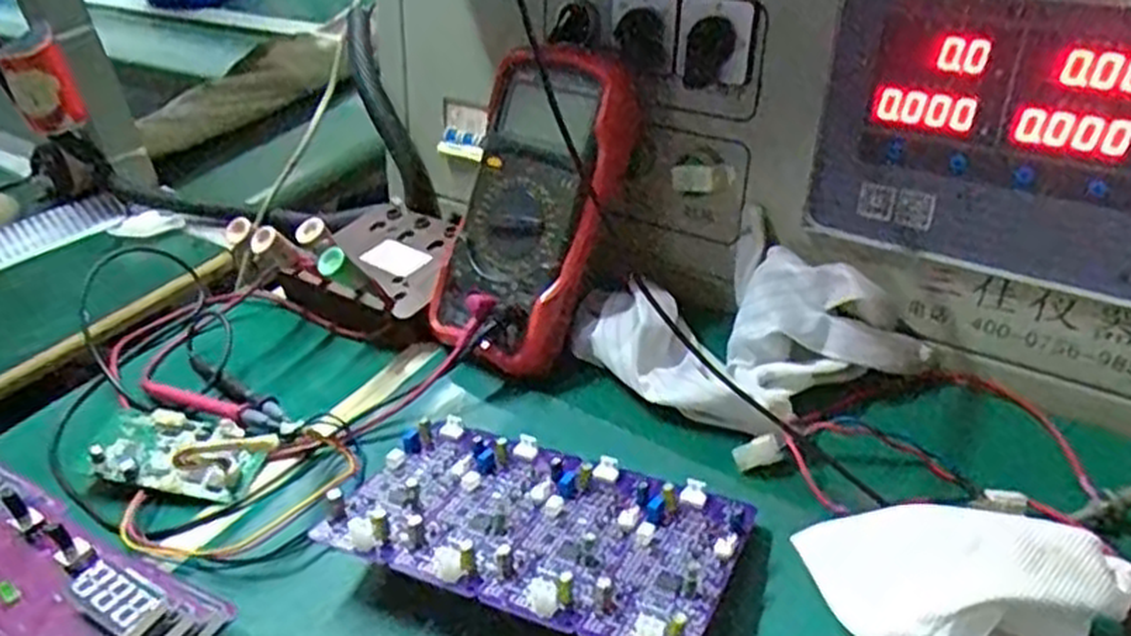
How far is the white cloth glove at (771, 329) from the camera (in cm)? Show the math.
Edges: (571, 338), (932, 352)
Actual size: about 21.3 cm
Size in pixels = sqrt((932 - 571)^2 + (352 - 338)^2) = 361 px
Focal length: about 840 px
Distance = focal length * actual size / size in pixels = 840 * 21.3 / 361 = 49.6 cm
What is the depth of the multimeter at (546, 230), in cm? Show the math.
Edges: (585, 49), (494, 369)
Actual size: about 20.8 cm
Size in pixels = sqrt((585 - 494)^2 + (369 - 49)^2) = 333 px
Distance = focal length * actual size / size in pixels = 840 * 20.8 / 333 = 52.5 cm
